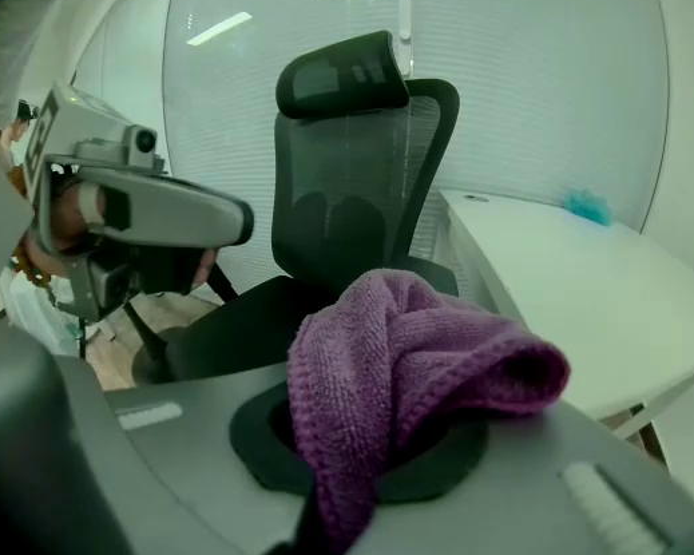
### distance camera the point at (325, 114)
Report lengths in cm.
42.3 cm

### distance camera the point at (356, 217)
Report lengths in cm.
46.7 cm

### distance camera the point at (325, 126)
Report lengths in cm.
44.1 cm

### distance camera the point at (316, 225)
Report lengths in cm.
53.2 cm

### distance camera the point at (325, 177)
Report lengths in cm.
48.3 cm

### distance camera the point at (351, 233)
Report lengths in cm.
48.6 cm

